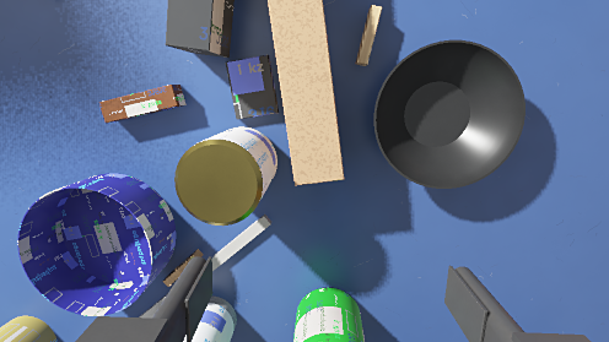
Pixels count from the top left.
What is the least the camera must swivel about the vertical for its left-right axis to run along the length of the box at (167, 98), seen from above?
Around 13 deg.
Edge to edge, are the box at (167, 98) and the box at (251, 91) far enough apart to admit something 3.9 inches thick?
No.
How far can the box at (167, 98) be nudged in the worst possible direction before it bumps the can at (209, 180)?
Around 1.9 inches.
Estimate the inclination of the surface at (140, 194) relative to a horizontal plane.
Around 89 deg.
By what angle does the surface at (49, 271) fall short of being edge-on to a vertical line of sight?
Around 0 deg.
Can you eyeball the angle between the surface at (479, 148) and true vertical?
Around 45 deg.
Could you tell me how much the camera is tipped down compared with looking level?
Around 78 deg.
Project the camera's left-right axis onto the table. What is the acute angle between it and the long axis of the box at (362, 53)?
Around 77 deg.
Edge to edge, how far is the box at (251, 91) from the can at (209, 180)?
Around 0.3 inches.
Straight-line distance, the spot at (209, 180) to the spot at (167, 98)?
Around 4.9 inches.
